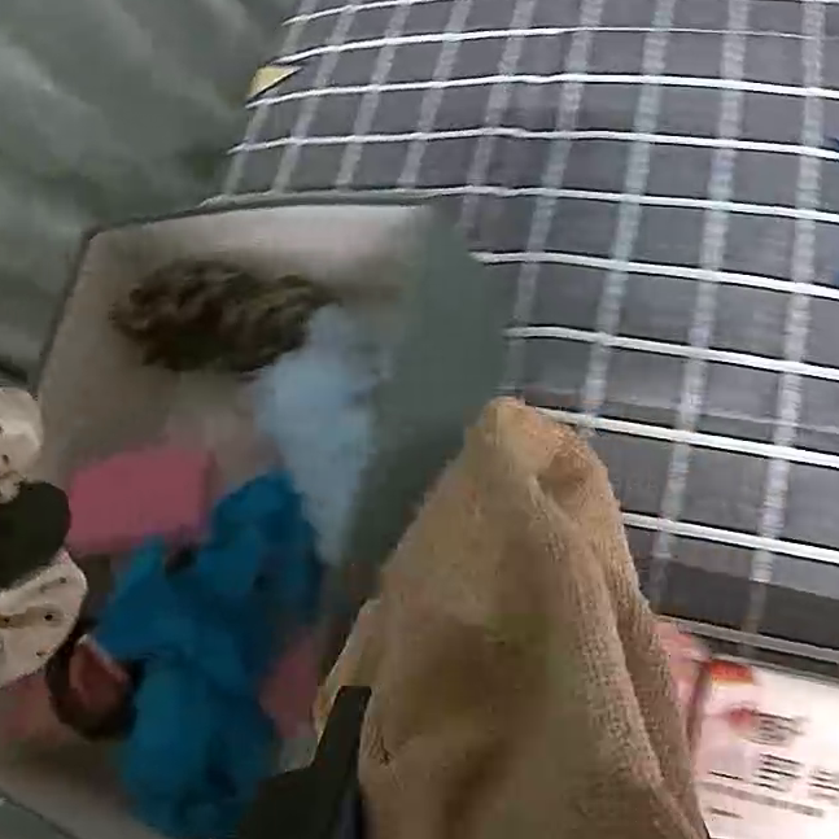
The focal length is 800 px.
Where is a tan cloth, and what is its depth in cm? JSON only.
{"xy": [524, 738], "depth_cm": 9.1}
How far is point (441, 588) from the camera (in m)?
0.101
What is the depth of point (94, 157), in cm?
87.1
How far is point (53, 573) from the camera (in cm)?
18.7
